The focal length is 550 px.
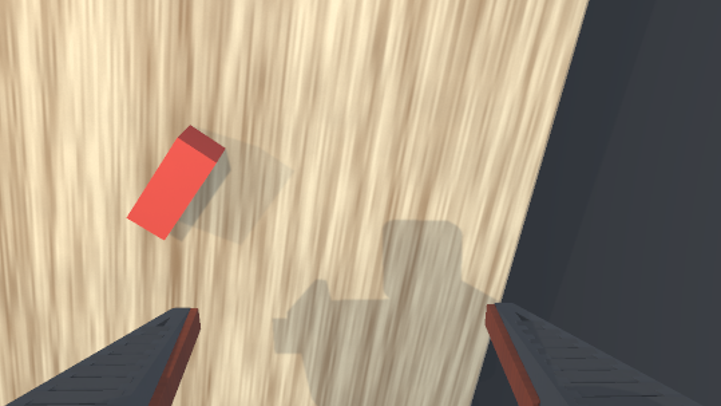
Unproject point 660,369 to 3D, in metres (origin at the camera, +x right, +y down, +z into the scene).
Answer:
(0.145, 0.081, 0.274)

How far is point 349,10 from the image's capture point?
28.2 cm

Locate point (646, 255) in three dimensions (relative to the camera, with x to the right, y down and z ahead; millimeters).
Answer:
(150, 27, 295)

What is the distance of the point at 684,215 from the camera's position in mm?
271

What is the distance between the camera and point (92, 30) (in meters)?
0.278

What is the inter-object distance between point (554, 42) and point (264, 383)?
274mm

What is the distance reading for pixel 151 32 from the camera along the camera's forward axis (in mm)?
280

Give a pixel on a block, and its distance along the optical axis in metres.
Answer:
(175, 182), 0.283 metres

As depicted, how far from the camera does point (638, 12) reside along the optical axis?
33.2 cm

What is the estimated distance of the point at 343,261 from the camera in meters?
0.335

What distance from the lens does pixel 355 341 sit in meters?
0.357

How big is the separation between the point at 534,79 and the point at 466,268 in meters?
0.118

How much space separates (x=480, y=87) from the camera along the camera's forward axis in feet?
0.985

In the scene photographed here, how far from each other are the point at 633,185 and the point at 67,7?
1.041 ft

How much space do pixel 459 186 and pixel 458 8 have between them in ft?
0.320
